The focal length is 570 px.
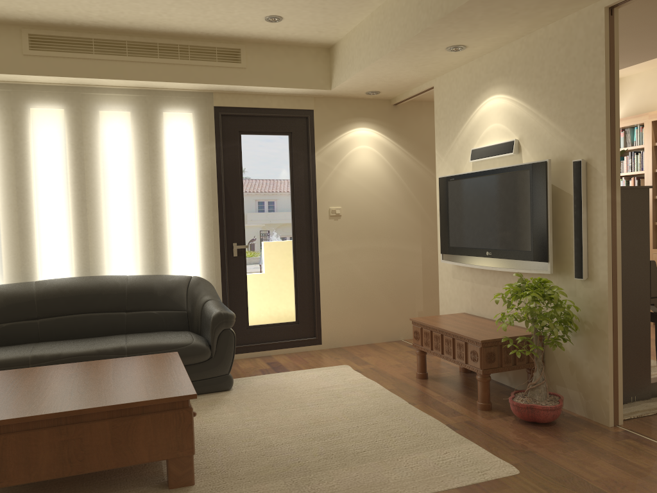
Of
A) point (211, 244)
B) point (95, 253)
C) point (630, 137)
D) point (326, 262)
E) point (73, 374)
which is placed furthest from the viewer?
point (630, 137)

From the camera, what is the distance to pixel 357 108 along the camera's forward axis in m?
5.97

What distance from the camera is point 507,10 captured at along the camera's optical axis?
3.54 meters

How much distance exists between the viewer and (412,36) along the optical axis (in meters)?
3.99

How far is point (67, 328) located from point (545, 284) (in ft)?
12.1

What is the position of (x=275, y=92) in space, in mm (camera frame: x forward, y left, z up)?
(5543, 516, 1503)

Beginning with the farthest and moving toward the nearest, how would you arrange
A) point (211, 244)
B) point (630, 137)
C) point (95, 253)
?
point (630, 137)
point (211, 244)
point (95, 253)

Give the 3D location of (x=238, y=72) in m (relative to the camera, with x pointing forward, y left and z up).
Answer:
(5.23, 0.83, 1.59)

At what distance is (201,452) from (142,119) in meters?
3.18

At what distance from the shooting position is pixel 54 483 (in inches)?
118

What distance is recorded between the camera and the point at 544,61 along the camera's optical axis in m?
3.89

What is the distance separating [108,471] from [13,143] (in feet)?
10.2

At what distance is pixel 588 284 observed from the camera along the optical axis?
143 inches

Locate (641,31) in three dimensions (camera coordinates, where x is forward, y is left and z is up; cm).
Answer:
(404, -223, 153)

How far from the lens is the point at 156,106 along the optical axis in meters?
5.26

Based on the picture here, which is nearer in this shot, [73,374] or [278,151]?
[73,374]

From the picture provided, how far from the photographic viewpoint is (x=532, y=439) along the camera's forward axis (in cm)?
337

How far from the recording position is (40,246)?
496cm

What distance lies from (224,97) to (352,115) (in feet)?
4.41

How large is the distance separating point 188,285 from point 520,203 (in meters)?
2.90

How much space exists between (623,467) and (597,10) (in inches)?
103

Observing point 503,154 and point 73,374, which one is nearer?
point 73,374
